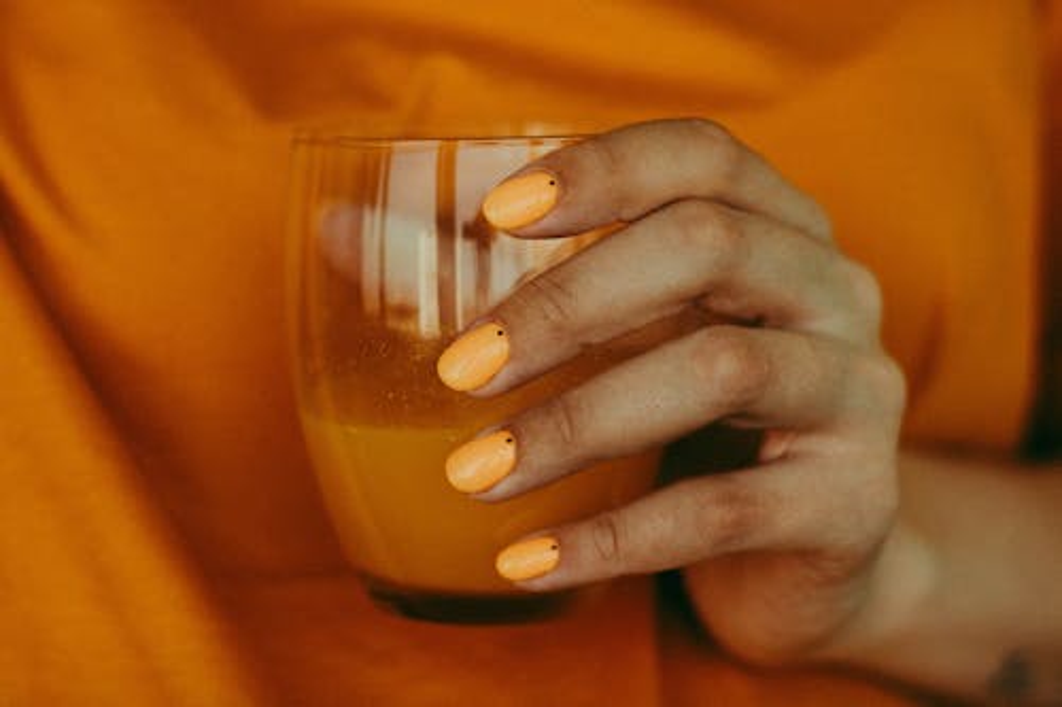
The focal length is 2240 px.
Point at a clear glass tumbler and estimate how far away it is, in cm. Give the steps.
Position in the image: (387, 351)
Edge pixels: (379, 143), (468, 618)
Span in the image = √((468 − 379)² + (618 − 143)²) = 483 px
Physical span ≈ 9.3 cm
Depth = focal length × physical span / span in the image = 2240 × 9.3 / 483 = 43.1 cm
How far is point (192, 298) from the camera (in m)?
0.49
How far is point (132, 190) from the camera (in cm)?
48.7
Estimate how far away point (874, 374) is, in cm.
44.6
